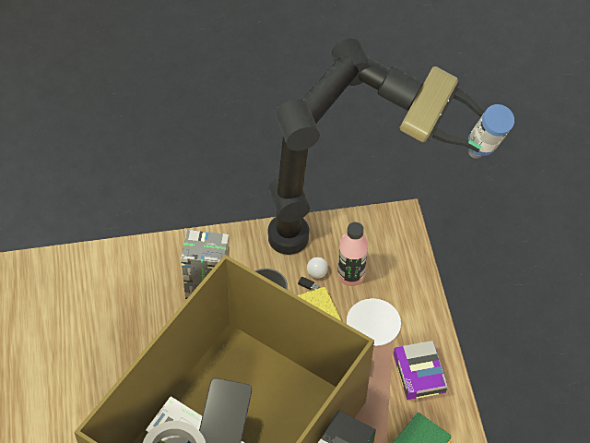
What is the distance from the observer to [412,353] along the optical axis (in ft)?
7.019

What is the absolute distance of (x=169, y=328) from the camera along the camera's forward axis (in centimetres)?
194.8

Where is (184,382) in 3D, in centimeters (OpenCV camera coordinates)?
(-19.8, 28.9, 212.5)

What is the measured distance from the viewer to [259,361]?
7.061ft

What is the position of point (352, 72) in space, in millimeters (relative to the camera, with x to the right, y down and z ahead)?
(107, -276, 2193)

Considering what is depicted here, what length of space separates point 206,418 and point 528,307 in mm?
1413

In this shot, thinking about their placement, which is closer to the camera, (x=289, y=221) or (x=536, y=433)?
(x=289, y=221)

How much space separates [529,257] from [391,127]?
58.5cm

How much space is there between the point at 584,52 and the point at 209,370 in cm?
206.0

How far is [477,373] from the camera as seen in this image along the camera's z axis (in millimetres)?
3047

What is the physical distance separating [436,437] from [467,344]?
1.086 meters

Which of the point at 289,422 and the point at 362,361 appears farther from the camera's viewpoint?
the point at 289,422

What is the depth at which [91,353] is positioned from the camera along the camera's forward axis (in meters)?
2.161

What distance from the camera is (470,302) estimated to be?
317.1 cm

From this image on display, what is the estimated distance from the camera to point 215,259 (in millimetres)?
2042

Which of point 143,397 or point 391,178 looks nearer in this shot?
point 143,397

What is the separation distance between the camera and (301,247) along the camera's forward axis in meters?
2.287

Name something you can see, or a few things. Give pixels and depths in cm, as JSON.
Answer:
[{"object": "bottle", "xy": [491, 129], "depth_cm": 215.4}, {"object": "coaster", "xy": [375, 320], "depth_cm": 220.5}]
